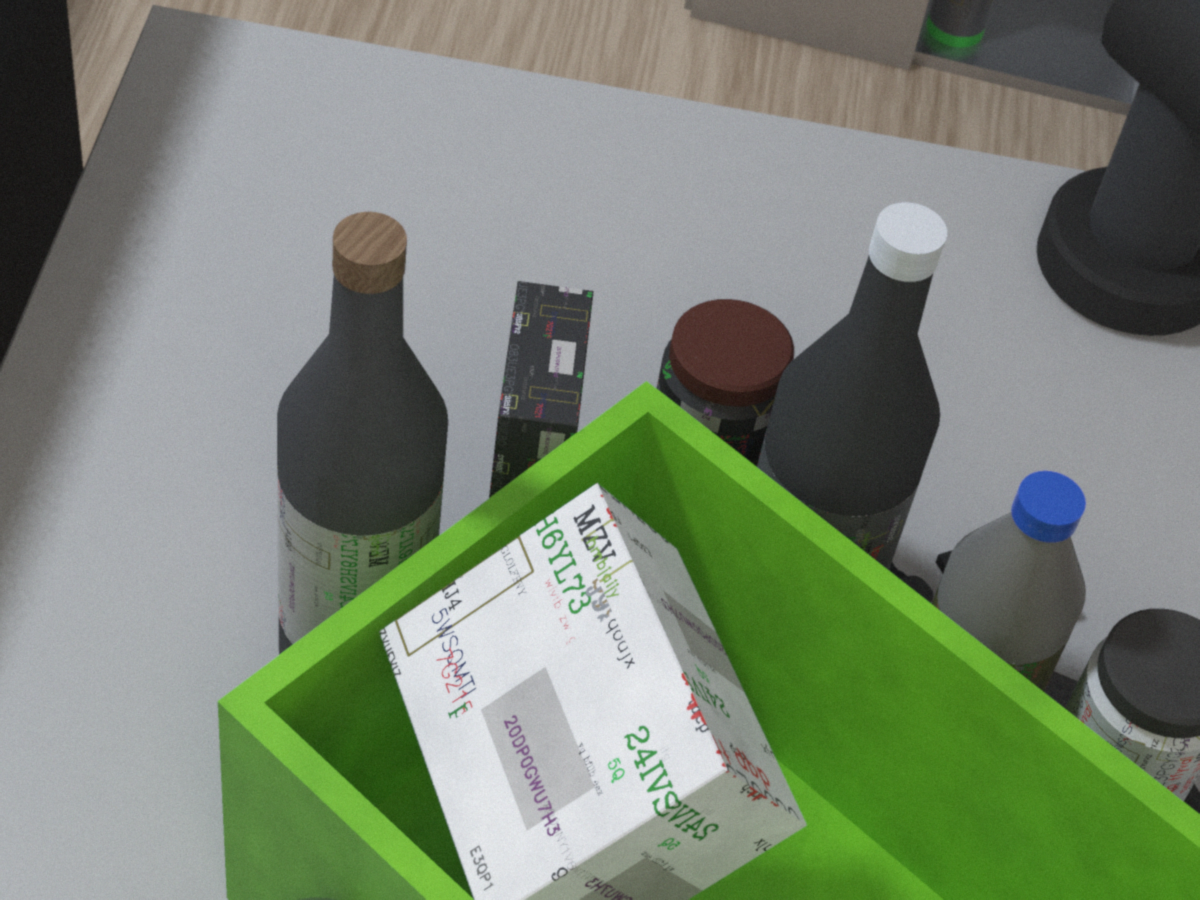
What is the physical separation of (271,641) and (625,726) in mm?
322

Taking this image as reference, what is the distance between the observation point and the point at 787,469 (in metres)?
1.042

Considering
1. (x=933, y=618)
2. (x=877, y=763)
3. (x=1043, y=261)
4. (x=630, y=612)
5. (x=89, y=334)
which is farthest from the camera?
(x=1043, y=261)

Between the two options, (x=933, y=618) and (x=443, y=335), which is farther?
(x=443, y=335)

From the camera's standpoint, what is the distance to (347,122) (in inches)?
54.77

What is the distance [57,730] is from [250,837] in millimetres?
166

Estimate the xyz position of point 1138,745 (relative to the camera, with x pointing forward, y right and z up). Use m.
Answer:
(1.018, 0.242, -0.133)

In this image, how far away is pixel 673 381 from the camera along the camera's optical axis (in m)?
1.103

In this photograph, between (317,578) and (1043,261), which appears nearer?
(317,578)

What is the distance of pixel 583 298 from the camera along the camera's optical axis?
1.080m

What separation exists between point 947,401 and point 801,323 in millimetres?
97

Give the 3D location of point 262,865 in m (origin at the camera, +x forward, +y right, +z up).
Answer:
(0.994, -0.148, -0.183)

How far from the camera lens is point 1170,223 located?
1.304m

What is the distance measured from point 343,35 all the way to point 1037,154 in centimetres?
77.2

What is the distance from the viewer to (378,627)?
96.5cm

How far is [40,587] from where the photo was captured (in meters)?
1.154

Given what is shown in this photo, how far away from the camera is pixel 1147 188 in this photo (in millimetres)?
1292

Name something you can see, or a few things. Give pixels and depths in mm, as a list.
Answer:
- box [587,718]: 889 mm
